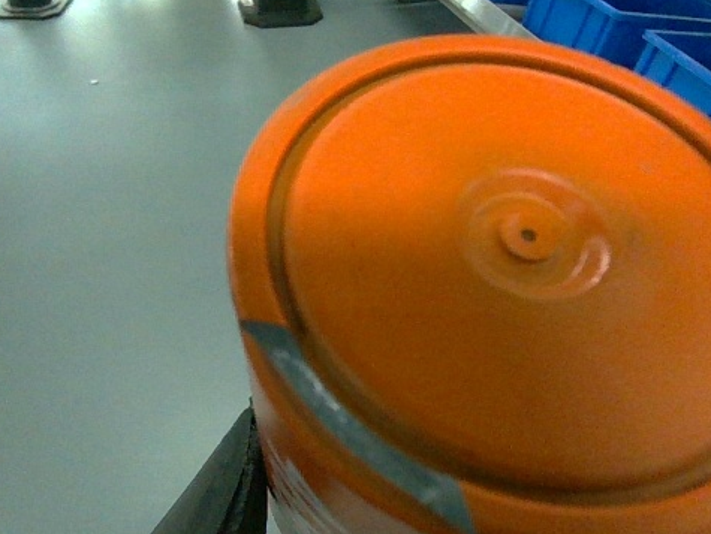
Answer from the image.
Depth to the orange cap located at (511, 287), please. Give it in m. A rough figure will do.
0.08 metres
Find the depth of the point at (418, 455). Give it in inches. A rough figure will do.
3 inches
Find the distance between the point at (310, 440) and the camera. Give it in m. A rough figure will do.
0.07 metres
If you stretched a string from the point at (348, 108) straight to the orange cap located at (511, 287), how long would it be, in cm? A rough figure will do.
3 centimetres
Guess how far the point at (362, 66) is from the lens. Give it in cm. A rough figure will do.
7 centimetres
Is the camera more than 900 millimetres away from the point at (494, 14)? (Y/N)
Y
